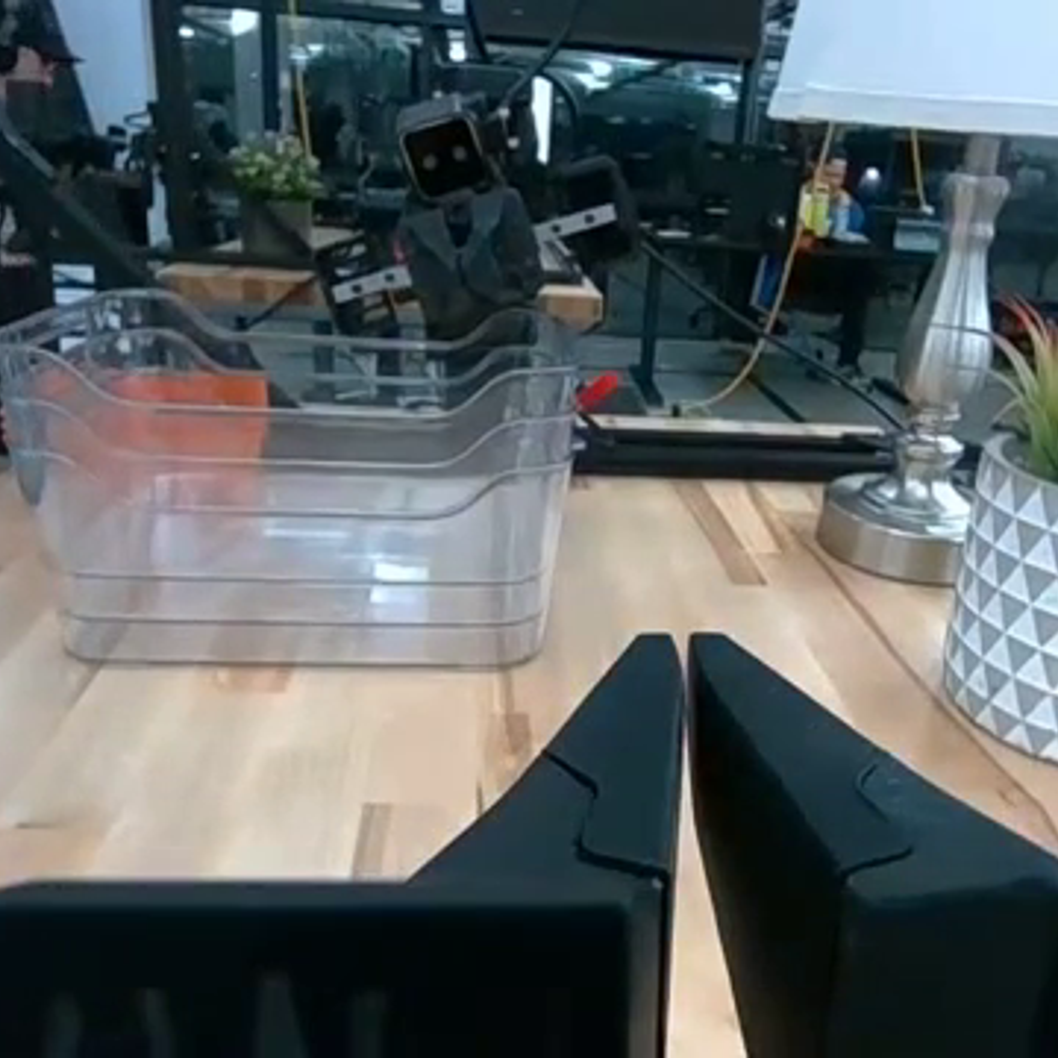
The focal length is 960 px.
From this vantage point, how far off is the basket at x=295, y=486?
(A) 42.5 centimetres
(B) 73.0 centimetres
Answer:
(A) 42.5 centimetres
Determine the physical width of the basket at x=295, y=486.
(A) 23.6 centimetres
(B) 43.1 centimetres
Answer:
(A) 23.6 centimetres
